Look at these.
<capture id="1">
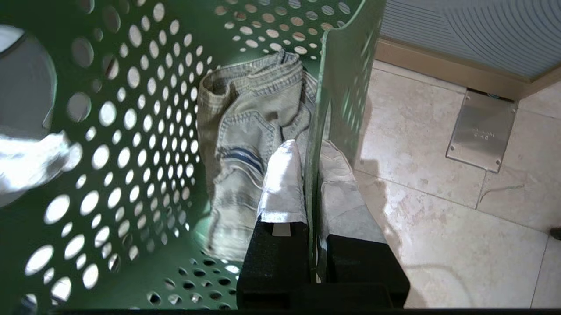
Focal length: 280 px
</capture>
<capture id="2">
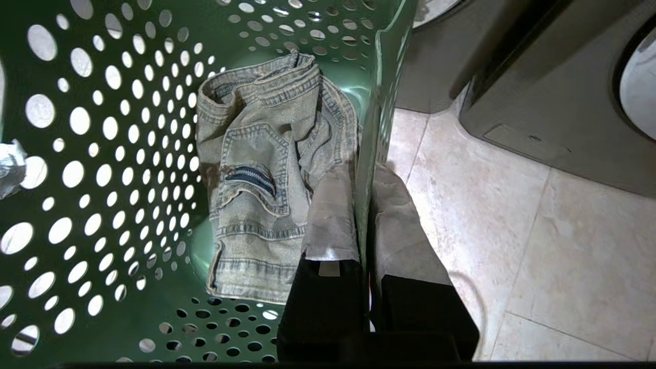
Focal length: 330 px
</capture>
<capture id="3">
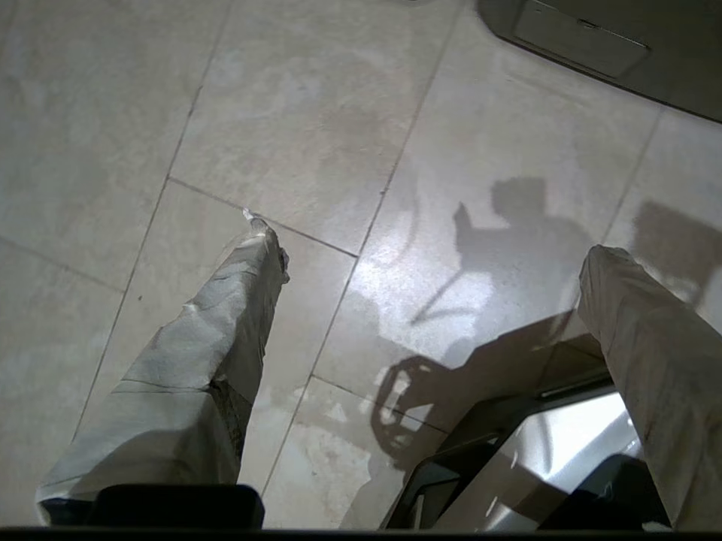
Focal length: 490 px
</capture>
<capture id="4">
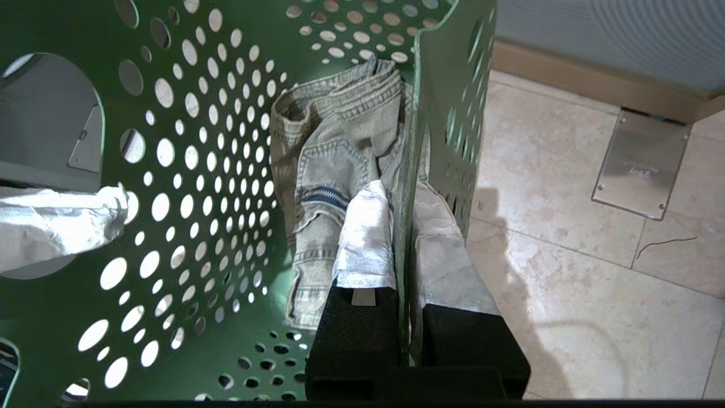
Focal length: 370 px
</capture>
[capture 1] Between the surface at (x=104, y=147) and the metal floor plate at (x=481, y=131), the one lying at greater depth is the metal floor plate at (x=481, y=131).
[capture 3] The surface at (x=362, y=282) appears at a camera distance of 81 centimeters.
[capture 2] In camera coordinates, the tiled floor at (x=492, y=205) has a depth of 85 centimeters.
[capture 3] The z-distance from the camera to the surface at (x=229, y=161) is 83 centimeters.
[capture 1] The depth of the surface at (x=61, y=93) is 19 centimeters.
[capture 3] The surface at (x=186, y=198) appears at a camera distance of 85 centimeters.
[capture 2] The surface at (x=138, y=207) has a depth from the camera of 26 centimeters.
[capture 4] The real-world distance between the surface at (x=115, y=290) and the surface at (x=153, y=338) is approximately 5 centimeters.
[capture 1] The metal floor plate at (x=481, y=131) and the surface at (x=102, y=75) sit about 73 centimeters from each other.
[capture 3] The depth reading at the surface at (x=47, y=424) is 91 centimeters.
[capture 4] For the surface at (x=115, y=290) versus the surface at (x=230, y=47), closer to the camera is the surface at (x=115, y=290).
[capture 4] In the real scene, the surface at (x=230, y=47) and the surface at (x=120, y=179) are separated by 13 centimeters, point to point.
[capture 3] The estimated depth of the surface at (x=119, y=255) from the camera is 87 centimeters.
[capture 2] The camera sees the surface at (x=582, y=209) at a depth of 84 centimeters.
